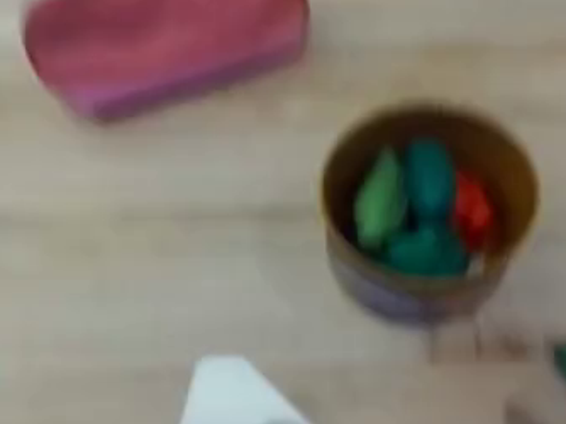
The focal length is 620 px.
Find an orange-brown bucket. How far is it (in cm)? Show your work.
Location: (404, 297)
Endpoints: (429, 104), (429, 321)
Apparent size = 321 − 104 = 217 px
Actual size ≈ 15.1 cm
Depth = focal length × actual size ÷ apparent size = 620 × 15.1 ÷ 217 = 43.1 cm
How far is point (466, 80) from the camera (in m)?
0.571
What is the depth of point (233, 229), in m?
0.497
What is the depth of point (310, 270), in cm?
48.2
